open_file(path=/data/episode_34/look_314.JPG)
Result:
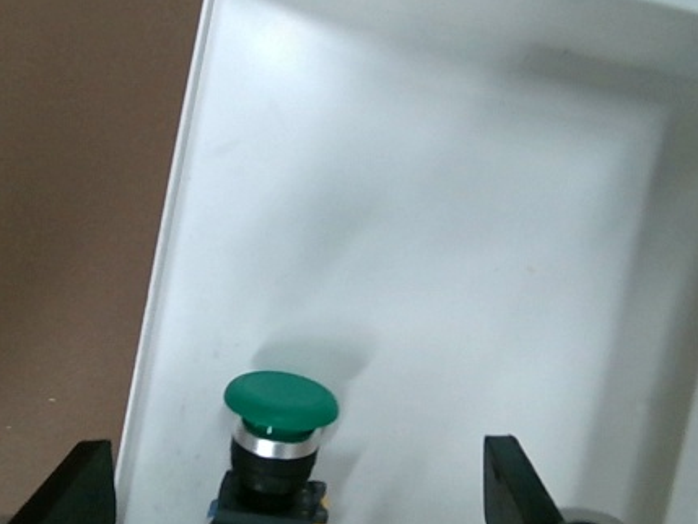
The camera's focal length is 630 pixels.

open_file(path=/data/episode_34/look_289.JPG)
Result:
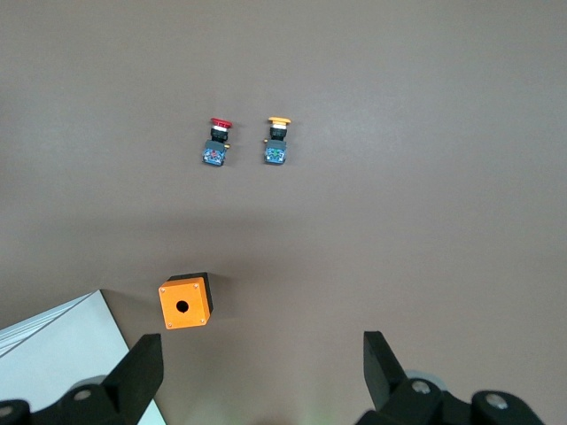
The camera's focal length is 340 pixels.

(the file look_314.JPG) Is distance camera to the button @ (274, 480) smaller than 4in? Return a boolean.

False

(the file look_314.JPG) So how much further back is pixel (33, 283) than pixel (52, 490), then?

Compared with pixel (52, 490), pixel (33, 283) is farther from the lens by 7.0in.

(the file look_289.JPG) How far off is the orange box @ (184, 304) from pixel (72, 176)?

Straight-line distance, pixel (72, 176) to the orange box @ (184, 304): 12.3in.

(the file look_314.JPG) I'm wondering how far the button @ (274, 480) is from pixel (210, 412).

The distance separating pixel (210, 412) and the button @ (274, 480) is roughly 1.5in.

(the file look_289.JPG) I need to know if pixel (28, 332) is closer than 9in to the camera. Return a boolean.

False

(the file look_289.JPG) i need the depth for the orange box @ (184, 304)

Seen from the camera, the orange box @ (184, 304) lies at a depth of 23.8in.

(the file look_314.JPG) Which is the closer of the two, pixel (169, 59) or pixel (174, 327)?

Looking at pixel (169, 59) and pixel (174, 327), what sits nearer the lens is pixel (174, 327).

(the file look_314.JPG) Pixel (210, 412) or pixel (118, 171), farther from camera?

Depth comparison of pixel (210, 412) and pixel (118, 171): the farther is pixel (118, 171).

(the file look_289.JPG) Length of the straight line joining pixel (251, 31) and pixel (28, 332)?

Measured in 3D, the distance from pixel (251, 31) to pixel (28, 332) is 23.6in.

